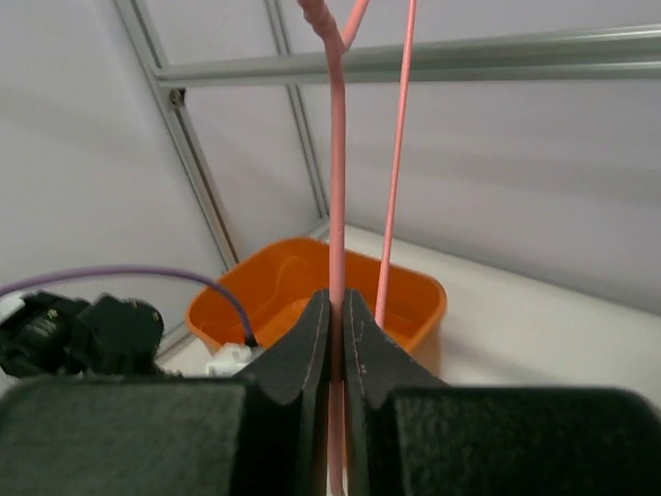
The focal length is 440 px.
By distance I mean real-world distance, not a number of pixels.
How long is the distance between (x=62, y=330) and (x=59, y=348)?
0.056 ft

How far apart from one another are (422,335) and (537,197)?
0.390m

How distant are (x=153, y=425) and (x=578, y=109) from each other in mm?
770

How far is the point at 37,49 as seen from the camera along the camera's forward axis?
674 mm

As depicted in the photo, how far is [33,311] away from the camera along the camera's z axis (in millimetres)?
420

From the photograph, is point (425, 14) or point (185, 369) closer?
point (425, 14)

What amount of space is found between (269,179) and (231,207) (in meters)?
0.131

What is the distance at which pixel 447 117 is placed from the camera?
82.2 cm

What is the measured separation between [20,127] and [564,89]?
2.755 feet

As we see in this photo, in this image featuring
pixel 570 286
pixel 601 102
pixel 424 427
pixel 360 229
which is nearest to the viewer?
pixel 424 427

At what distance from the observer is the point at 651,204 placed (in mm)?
651

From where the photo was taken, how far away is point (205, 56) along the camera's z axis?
87.9cm

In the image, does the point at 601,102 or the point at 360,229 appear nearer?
the point at 601,102

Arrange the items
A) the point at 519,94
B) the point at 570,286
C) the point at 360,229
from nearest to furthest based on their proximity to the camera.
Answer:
the point at 519,94 < the point at 570,286 < the point at 360,229

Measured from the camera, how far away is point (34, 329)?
0.398m

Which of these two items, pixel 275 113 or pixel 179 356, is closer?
pixel 179 356

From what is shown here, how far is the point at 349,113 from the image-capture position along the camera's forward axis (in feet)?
3.249

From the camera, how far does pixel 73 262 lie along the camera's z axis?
809 mm

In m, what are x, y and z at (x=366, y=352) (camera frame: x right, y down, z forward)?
(0.007, 0.022, 0.092)

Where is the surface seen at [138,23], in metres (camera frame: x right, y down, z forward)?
(-0.306, -0.358, 0.702)

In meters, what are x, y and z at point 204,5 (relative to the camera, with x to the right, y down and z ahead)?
(-0.241, -0.466, 0.844)

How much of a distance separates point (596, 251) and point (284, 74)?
0.599m

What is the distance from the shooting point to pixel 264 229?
1.115m
